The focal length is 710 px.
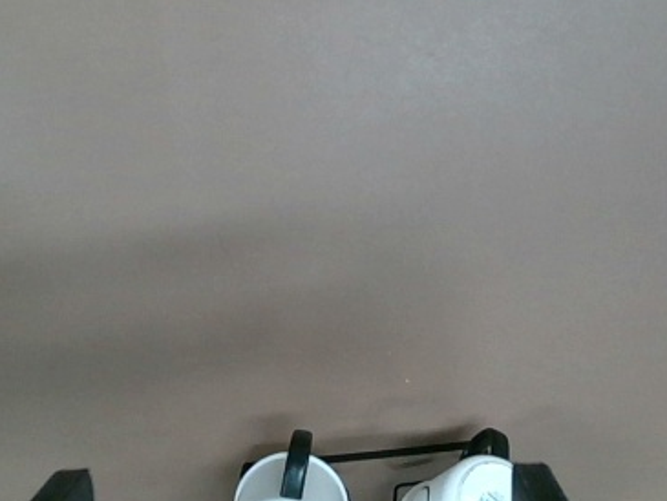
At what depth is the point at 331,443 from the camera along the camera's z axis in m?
0.65

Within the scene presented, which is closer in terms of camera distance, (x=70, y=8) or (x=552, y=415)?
(x=70, y=8)

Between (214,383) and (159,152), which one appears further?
(214,383)

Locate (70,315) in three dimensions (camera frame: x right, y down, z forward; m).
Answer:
(-0.232, 0.057, 0.631)

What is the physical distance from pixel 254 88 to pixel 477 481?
0.36m

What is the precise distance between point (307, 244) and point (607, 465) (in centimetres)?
34.3

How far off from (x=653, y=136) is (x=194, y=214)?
1.306 ft

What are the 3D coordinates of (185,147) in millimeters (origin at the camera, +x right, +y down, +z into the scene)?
(-125, -88, 600)

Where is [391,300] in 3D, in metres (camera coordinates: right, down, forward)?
(0.051, 0.044, 0.623)

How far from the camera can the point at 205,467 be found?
65.6 cm

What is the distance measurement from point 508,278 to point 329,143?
0.641ft

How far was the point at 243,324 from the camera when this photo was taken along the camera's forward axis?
2.066 ft

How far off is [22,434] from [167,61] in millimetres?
361

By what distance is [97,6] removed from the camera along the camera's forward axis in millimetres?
579

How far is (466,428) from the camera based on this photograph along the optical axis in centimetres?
64.5

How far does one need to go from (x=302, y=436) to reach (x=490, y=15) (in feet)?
1.22

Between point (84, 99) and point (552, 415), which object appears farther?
point (552, 415)

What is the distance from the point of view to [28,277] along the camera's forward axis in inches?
24.60

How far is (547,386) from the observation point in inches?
25.02

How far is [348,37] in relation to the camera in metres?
0.58

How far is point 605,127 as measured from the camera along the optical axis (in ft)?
1.94
